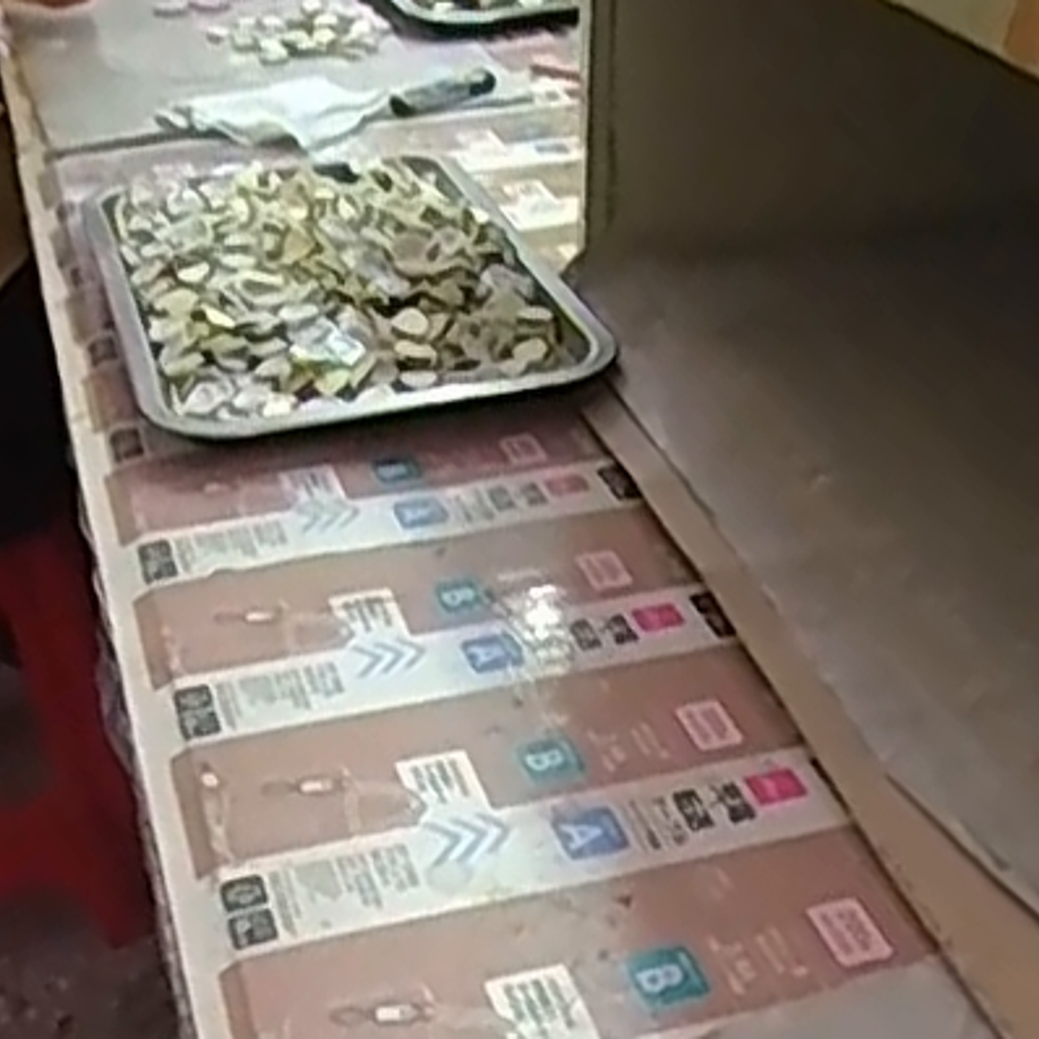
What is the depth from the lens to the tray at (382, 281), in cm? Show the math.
Edge pixels: (136, 403), (605, 326)
Actual size parallel to the image plane ≈ 23.4 cm
Apparent size = √((605 - 136)² + (403 - 326)²) = 475 px
Focal length ≈ 1660 px
Depth = focal length · actual size / apparent size = 1660 · 23.4 / 475 = 81.8 cm
